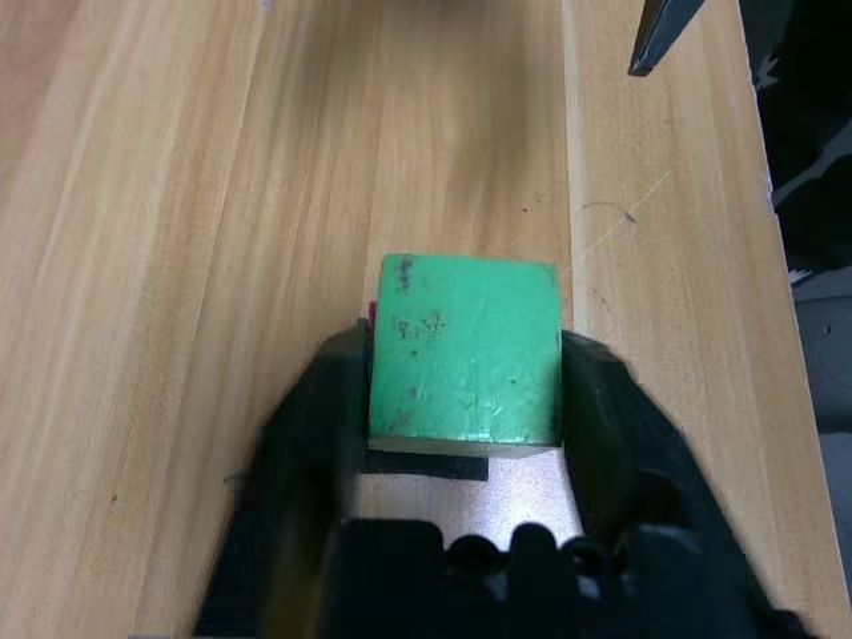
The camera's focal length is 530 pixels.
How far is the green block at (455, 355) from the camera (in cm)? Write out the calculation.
Physical span: about 3.7 cm
Edge pixels: (374, 352), (559, 359)
Span in the image = sqrt((559 - 374)^2 + (359 - 352)^2) = 185 px
Depth = focal length * physical span / span in the image = 530 * 3.7 / 185 = 10.6 cm
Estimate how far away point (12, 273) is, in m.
0.19
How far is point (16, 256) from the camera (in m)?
0.19
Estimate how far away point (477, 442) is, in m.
0.10
